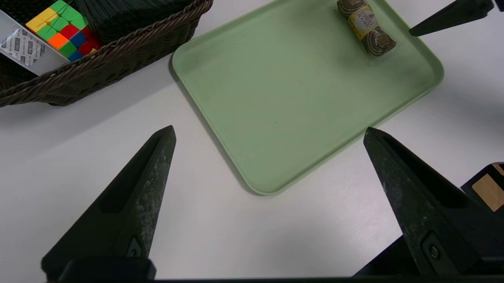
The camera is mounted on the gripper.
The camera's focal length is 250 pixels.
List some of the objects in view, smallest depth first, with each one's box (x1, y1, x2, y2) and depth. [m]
1. brown wicker basket: [0, 0, 213, 107]; 0.309 m
2. rubik's cube: [26, 0, 100, 61]; 0.320 m
3. green tray: [172, 0, 444, 195]; 0.395 m
4. brown snack package: [337, 0, 397, 57]; 0.401 m

